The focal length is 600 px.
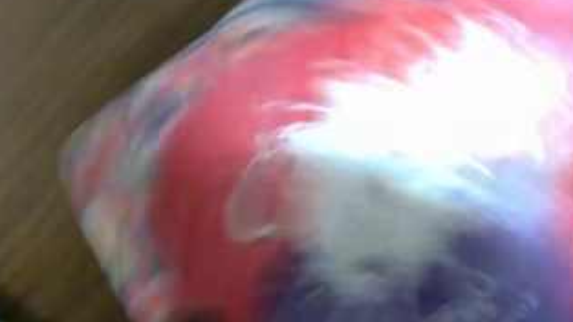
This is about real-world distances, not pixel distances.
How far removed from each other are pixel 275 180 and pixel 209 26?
0.10m

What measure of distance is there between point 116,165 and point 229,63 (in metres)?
0.04

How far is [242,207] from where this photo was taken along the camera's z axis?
0.417 feet

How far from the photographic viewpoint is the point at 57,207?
20.7 cm

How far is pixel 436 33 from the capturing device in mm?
131

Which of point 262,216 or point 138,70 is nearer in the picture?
point 262,216

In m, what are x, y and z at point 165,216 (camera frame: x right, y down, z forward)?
(-0.026, 0.012, 0.139)

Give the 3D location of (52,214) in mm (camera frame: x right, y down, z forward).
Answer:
(-73, 17, 207)

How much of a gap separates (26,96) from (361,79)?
0.14 m

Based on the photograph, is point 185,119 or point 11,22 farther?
point 11,22

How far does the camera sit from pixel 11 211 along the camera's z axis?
0.21 m

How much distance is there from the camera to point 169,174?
14.0cm

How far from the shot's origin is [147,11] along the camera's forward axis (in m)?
0.21

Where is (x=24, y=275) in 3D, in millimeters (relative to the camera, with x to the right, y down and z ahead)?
(-80, 35, 206)

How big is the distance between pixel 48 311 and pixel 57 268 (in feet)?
0.04

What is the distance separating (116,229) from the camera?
0.15 meters

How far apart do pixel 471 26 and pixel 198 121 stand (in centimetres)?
6.6

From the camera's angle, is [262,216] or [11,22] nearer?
[262,216]

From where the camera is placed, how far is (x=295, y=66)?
134mm

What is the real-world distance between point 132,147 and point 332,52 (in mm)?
53

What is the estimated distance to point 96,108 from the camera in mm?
210
